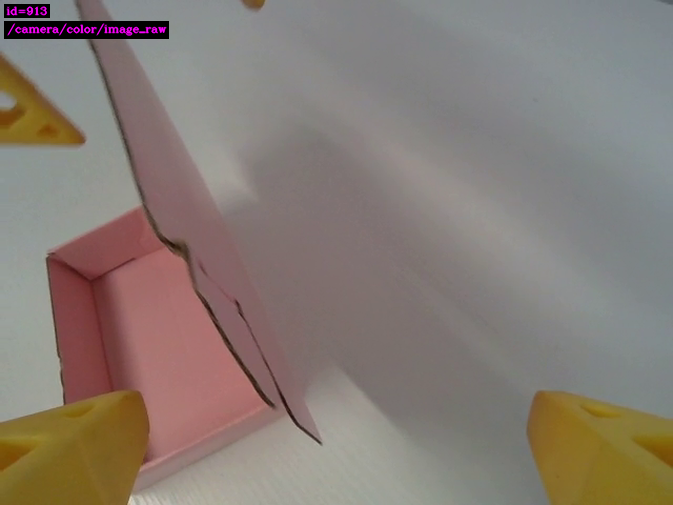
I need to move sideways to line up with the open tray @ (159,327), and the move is 11.4 cm to the left.
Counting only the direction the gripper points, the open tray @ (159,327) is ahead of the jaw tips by 14.0 cm.
